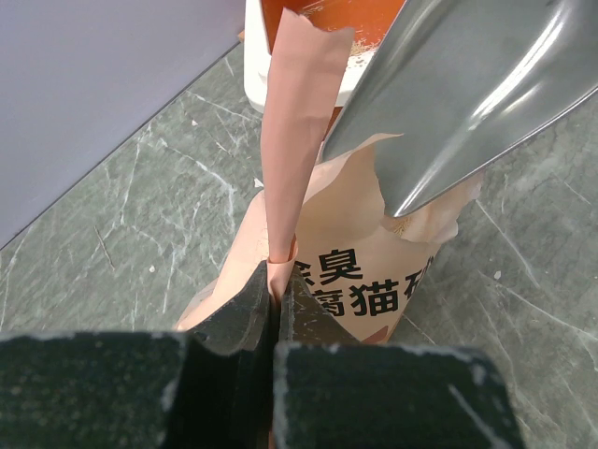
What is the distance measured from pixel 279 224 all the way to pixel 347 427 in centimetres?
9.7

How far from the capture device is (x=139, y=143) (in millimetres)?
621

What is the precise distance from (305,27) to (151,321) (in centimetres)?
41.6

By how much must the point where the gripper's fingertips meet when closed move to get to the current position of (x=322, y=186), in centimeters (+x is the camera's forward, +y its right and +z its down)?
(1.4, 1.7, -3.6)

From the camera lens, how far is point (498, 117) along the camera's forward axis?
16.1 cm

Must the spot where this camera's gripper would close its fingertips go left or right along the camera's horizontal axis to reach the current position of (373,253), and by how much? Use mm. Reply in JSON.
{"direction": "right", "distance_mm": 45}

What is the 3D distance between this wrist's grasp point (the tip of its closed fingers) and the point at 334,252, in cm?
4.5

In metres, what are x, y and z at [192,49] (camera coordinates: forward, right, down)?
(0.646, -0.188, -0.316)

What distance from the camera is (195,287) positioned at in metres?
0.436

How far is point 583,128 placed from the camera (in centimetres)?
36.2

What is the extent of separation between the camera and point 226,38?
0.674 meters

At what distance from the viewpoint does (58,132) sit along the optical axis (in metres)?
0.593

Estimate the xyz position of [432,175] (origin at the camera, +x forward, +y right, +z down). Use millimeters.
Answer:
(176, 65, -25)

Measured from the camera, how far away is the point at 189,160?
1.814ft

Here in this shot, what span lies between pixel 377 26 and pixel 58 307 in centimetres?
60.7

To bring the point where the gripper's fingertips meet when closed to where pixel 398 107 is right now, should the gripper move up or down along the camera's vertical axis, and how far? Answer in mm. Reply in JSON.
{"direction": "up", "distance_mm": 75}

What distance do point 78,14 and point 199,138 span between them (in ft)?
0.790

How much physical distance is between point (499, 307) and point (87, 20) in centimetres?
64.9

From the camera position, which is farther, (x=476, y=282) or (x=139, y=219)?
(x=139, y=219)

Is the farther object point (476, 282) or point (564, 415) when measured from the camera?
point (476, 282)

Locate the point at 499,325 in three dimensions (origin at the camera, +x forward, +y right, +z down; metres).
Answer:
(0.307, 0.171, 0.083)

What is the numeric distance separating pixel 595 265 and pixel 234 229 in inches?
14.36

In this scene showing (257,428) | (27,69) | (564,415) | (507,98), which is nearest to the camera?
(257,428)

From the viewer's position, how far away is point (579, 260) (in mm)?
309

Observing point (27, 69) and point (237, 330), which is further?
point (27, 69)

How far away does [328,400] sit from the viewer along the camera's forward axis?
1.20 inches

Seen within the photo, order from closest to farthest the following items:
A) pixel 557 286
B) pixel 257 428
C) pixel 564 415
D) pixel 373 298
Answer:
pixel 257 428, pixel 373 298, pixel 564 415, pixel 557 286
